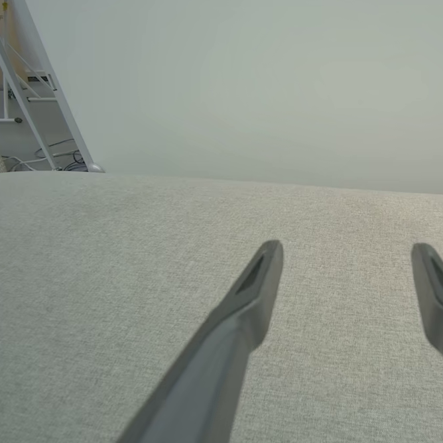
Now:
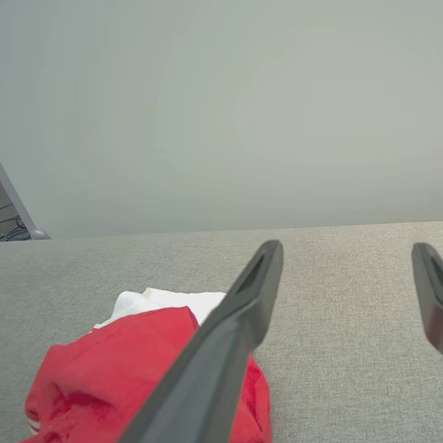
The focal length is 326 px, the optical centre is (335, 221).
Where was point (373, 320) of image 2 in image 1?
out of view
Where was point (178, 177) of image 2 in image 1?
[234, 124]
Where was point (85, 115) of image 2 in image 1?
[148, 50]
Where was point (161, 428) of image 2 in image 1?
on the gripper
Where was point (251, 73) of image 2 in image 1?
[324, 14]
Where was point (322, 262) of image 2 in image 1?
[389, 228]
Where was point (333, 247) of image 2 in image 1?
[401, 213]
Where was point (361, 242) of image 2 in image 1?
[430, 211]
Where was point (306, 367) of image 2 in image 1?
[375, 338]
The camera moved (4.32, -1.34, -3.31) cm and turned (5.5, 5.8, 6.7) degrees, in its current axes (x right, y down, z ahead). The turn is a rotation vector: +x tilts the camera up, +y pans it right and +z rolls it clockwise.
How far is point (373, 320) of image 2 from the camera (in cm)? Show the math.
Match in image 1: out of view, so can't triangulate
Depth ≈ 32.2 cm
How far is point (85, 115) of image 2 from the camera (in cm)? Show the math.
Match in image 1: (148, 50)
Lens distortion: too large to triangulate
Depth ≈ 62.9 cm
